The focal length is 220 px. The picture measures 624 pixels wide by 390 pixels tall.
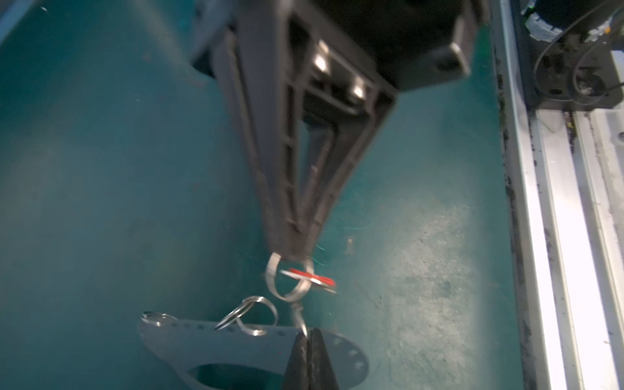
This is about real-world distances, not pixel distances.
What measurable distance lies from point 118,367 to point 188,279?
0.261 feet

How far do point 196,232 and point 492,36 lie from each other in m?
0.371

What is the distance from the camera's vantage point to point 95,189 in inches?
9.17

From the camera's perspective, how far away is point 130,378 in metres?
0.171

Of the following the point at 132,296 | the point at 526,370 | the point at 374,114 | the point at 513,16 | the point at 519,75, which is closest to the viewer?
the point at 374,114

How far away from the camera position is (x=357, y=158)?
9.5 cm

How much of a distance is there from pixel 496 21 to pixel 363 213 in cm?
27.1

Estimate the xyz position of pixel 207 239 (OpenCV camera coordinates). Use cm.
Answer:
(-9.2, 2.0, 20.1)

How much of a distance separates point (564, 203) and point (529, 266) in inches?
2.37

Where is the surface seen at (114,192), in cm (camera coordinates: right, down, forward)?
(-20.3, -2.5, 23.0)

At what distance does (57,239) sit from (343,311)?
28.7cm

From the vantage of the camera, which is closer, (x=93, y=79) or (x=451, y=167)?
(x=451, y=167)

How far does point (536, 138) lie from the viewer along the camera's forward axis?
199 mm

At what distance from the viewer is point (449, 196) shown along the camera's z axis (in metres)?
0.191

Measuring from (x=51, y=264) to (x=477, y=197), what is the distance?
0.399m

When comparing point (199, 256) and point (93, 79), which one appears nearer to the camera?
point (199, 256)

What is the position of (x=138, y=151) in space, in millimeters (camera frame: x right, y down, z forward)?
(-188, -68, 244)

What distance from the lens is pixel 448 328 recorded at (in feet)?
0.523

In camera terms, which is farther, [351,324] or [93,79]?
[93,79]

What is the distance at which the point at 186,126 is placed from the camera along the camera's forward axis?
9.75 inches

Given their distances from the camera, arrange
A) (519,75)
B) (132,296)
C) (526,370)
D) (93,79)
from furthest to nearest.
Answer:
(93,79)
(519,75)
(132,296)
(526,370)

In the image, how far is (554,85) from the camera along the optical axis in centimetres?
20.2

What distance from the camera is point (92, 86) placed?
288 mm
